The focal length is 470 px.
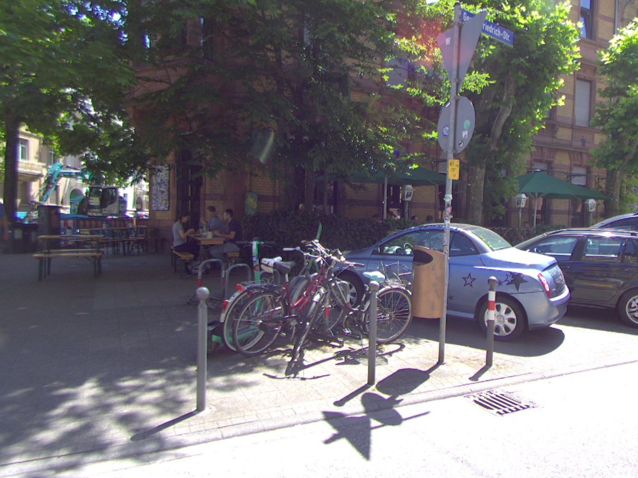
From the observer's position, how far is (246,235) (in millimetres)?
10691

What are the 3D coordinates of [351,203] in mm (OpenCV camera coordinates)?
(1085, -1122, 15264)

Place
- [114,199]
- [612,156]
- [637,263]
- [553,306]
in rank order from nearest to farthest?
[553,306], [637,263], [612,156], [114,199]

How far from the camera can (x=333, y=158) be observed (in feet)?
28.6

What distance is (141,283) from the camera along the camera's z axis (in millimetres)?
8763

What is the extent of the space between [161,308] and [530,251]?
5279mm

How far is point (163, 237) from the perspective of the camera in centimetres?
1528

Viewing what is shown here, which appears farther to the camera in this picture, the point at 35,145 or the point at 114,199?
the point at 35,145

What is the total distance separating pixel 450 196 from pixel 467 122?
1393 cm

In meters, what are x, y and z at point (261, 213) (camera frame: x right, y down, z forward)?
(-1.38, -0.60, 11.79)

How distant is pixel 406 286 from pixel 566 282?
7.75 ft

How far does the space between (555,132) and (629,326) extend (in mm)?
14372

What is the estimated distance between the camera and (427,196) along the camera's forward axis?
16425mm

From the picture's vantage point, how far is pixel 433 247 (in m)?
5.06

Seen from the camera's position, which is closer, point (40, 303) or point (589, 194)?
point (40, 303)

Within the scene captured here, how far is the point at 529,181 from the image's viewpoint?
47.8 feet

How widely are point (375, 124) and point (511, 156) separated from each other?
6652mm

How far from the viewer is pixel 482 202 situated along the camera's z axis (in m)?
13.7

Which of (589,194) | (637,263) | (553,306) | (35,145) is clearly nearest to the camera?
(553,306)

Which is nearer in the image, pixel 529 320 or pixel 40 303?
pixel 529 320

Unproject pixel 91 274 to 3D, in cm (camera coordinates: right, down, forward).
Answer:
(-452, 68, 996)

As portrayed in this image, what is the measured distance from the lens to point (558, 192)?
17.7 metres

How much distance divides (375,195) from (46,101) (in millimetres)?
9696
